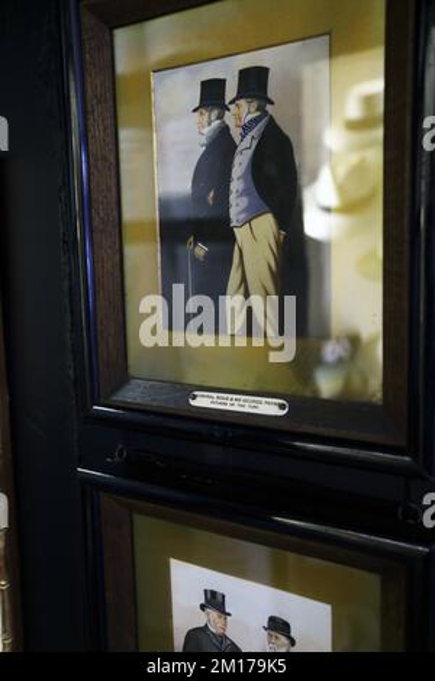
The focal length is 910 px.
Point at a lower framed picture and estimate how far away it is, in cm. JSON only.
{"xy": [244, 580], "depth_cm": 99.1}
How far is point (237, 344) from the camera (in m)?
0.960
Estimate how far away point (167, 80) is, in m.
0.962
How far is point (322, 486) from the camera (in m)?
0.932
